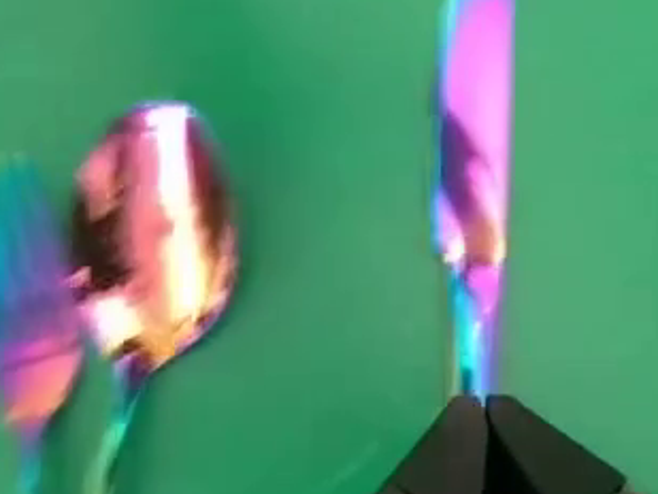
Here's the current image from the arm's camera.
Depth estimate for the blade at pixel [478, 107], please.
187 mm
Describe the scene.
A fork, a spoon and a knife with a shiny rainbow finish lie on a green surface. The fork and spoon are on the left, and the knife is to their right. Dark gripper fingers show at the bottom edge, and the image is a bit blurry.
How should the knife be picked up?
Grip it by the handle and keep the blade pointed away from people.
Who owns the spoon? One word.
Unknown
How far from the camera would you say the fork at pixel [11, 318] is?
181 mm
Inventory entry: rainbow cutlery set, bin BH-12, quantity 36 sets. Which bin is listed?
The listed bin is BH-12.
